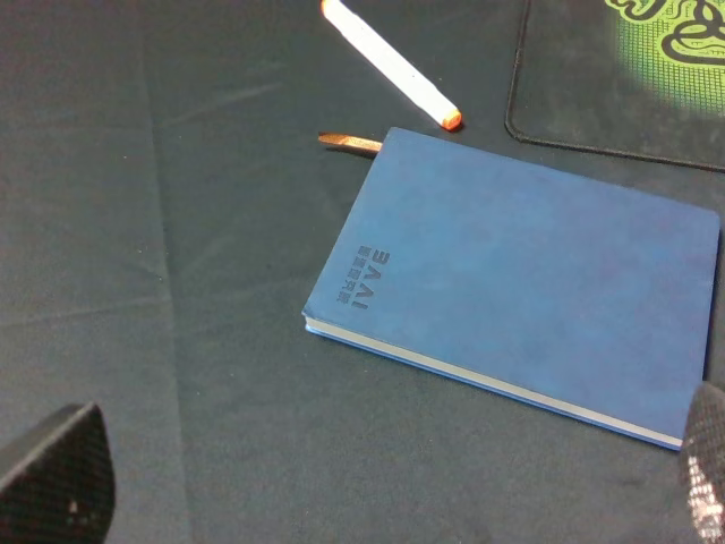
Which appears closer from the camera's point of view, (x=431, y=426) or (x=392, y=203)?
(x=431, y=426)

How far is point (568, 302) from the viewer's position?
377 mm

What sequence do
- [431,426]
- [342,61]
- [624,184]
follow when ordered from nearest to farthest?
1. [431,426]
2. [624,184]
3. [342,61]

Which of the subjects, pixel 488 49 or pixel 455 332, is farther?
pixel 488 49

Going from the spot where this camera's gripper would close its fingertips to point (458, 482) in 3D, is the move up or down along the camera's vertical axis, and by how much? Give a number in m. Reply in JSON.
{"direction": "down", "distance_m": 0.072}

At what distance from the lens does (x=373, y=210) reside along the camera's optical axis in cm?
40.9

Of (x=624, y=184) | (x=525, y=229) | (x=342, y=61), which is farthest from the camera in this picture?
(x=342, y=61)

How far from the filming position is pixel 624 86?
488 mm

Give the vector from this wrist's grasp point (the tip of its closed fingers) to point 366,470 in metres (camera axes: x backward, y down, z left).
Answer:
(-0.224, 0.068, 0.005)

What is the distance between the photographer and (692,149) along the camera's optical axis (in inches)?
18.01

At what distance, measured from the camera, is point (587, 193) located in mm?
419

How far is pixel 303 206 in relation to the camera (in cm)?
43.4

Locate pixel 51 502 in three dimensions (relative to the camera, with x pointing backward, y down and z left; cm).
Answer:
(-9.0, 2.9, 4.1)

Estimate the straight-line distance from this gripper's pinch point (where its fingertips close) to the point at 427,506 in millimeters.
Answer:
232

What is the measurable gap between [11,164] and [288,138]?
18.0cm

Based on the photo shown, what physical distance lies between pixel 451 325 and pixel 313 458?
0.100m

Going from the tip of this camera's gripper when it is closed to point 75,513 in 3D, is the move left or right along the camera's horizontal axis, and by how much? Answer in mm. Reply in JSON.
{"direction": "left", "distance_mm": 40}

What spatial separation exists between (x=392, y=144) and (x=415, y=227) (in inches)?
2.66

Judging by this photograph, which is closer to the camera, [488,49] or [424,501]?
[424,501]

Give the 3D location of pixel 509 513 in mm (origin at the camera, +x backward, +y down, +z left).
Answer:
(-337, 116, -68)

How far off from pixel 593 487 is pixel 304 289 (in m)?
0.187

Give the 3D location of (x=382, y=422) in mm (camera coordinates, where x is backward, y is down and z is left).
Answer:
(-361, 76, -7)

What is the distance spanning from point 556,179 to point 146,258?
25.4 centimetres

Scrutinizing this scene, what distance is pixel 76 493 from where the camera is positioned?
0.094 m

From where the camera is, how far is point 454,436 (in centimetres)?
35.6

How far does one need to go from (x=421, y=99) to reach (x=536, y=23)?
0.408 ft

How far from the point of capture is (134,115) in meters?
0.476
